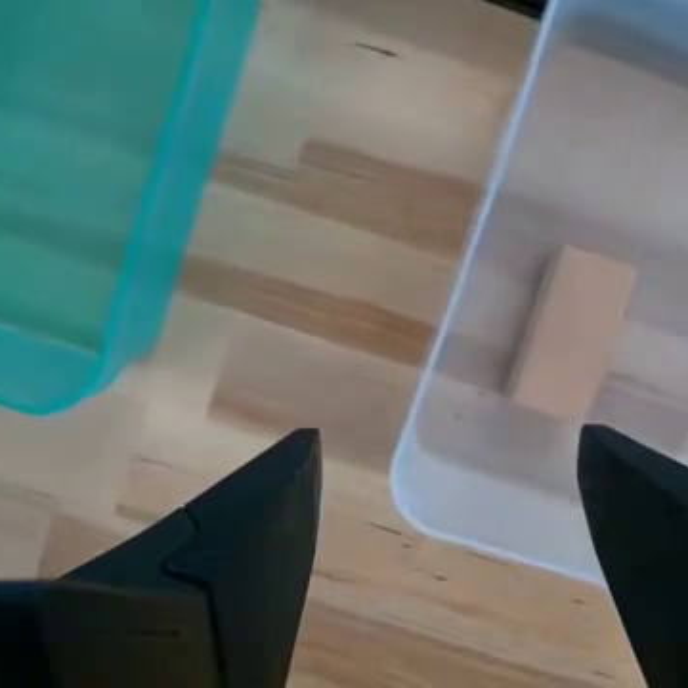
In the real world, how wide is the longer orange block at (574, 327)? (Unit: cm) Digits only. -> 3.2
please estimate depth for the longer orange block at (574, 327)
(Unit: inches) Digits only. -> 9.2
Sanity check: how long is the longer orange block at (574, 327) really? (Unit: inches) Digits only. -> 2.4
